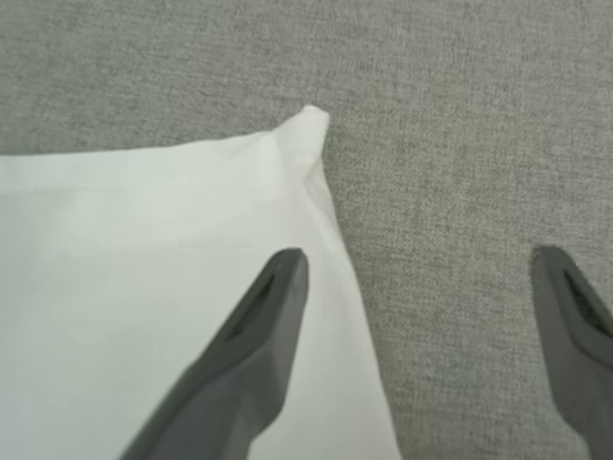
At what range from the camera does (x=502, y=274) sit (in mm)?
135

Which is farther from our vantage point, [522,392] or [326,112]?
[326,112]

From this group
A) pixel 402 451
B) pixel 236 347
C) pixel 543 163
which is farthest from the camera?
pixel 543 163

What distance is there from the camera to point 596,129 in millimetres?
147

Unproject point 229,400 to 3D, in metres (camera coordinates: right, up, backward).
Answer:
(-0.010, -0.023, -0.078)

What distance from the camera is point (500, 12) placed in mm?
162

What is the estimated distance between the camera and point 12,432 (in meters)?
0.130

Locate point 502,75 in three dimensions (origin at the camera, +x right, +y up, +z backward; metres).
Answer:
(0.056, 0.045, -0.153)

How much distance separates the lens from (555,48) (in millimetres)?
157

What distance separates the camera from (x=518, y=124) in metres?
0.148

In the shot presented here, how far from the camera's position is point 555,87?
15.2 centimetres

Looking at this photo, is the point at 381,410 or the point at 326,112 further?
the point at 326,112

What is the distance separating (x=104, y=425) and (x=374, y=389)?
60 millimetres

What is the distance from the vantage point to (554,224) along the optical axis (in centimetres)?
13.9

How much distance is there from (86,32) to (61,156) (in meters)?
0.038

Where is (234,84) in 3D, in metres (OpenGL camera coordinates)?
(-0.019, 0.039, -0.152)

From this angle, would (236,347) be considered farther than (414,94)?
No

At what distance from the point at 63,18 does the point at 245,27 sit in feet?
0.159

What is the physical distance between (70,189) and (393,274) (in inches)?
3.18

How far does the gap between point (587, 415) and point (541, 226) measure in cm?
7.3

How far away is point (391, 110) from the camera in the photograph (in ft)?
0.491

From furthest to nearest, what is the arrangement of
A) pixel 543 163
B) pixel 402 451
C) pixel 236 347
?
pixel 543 163 > pixel 402 451 > pixel 236 347
